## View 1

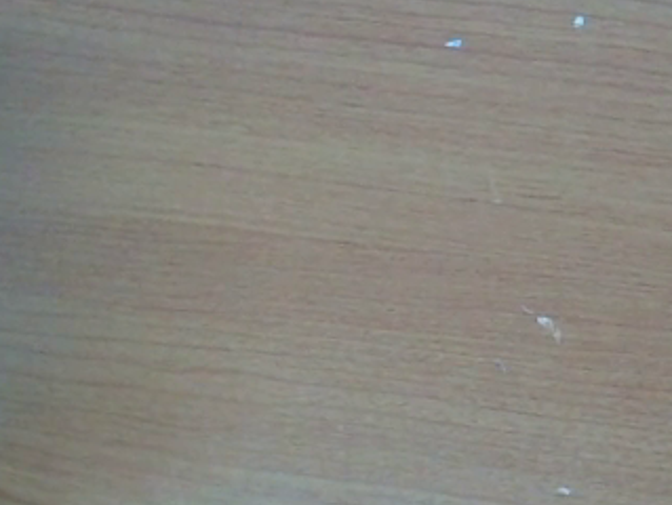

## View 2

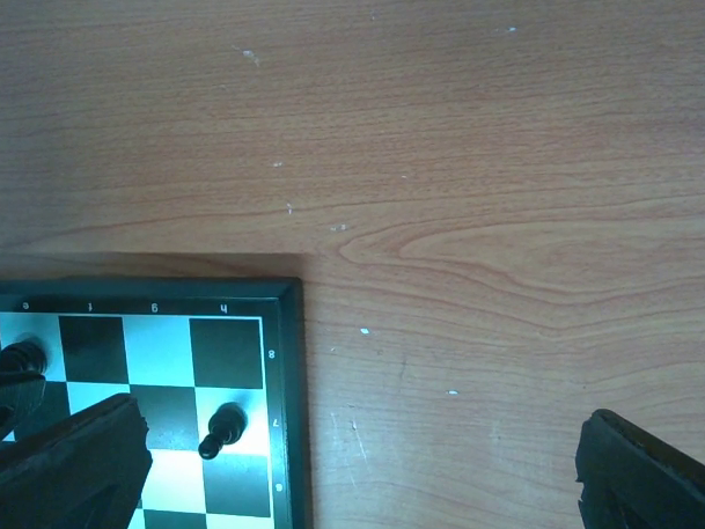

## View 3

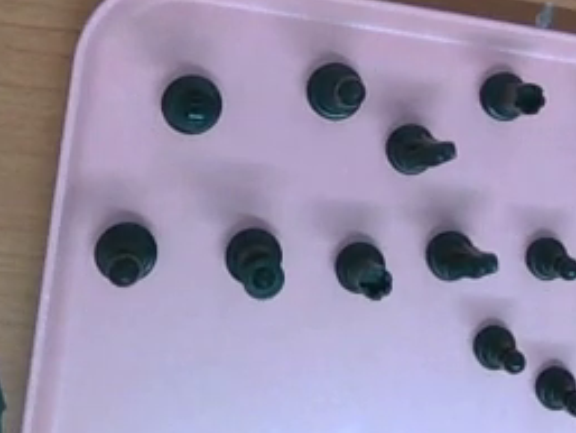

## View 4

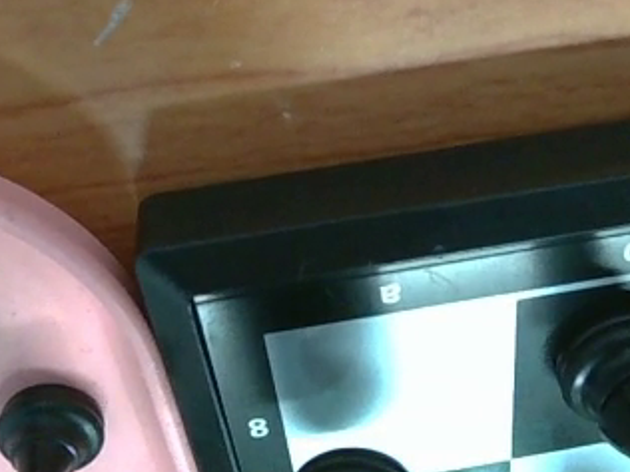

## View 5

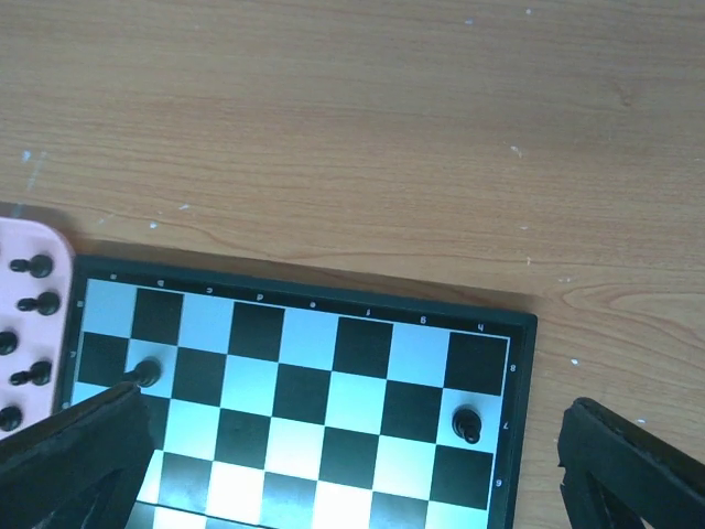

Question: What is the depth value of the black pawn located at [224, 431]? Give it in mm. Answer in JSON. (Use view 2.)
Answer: {"value_mm": 193}

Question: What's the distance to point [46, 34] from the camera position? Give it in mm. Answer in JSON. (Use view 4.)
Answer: {"value_mm": 92}

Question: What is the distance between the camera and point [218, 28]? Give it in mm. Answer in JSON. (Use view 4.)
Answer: {"value_mm": 94}

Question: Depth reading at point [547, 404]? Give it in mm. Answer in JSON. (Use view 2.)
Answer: {"value_mm": 197}

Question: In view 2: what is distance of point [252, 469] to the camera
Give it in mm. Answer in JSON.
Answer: {"value_mm": 204}

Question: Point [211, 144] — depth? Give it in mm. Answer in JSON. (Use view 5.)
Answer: {"value_mm": 278}

